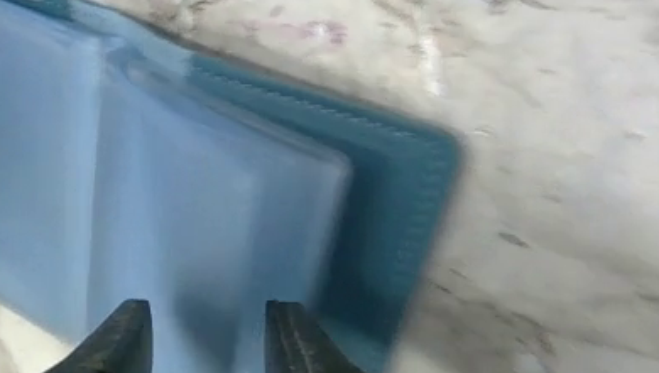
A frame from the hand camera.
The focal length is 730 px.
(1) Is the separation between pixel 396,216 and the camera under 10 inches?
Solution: Yes.
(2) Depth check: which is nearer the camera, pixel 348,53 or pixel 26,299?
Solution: Should be pixel 348,53.
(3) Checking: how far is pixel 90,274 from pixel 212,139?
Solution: Around 2.6 inches.
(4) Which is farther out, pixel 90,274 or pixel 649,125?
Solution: It's pixel 90,274.
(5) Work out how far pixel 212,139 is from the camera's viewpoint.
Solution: Roughly 5.9 inches from the viewpoint.
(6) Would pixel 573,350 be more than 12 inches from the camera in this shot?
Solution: No.
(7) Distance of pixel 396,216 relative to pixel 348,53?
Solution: Best guess: 1.3 inches.
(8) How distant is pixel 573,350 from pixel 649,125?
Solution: I'd say 1.8 inches.
